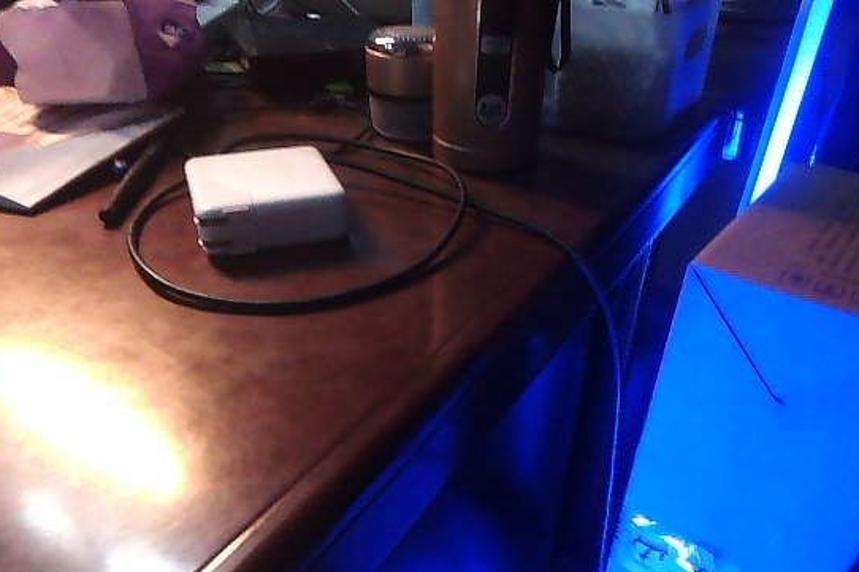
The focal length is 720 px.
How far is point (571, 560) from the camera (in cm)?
99.0
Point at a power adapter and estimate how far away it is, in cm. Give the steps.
Location: (268, 198)
Edge pixels: (193, 210), (346, 193)
Apparent size = sqrt((346 - 193)^2 + (210 - 193)^2) = 154 px
Real size ≈ 8.0 cm
Depth = focal length * real size / apparent size = 720 * 8.0 / 154 = 37.4 cm
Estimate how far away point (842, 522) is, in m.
0.35
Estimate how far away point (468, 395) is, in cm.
32.4
